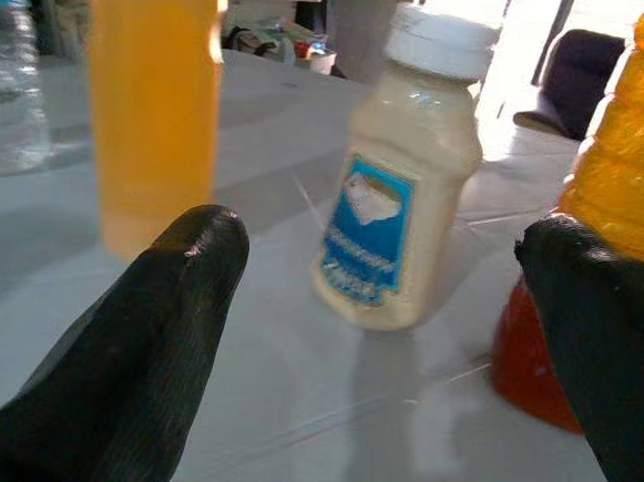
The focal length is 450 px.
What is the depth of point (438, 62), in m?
0.151
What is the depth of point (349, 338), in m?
0.194
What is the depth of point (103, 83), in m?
0.170
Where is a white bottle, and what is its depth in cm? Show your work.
Pixel: (414, 155)
Edge pixels: (362, 325), (451, 16)
Size in the image = √((451 − 362)² + (325 − 16)²) = 322 px
Real size ≈ 12.5 cm
Distance = focal length × real size ÷ size in the image = 450 × 12.5 ÷ 322 = 17.5 cm
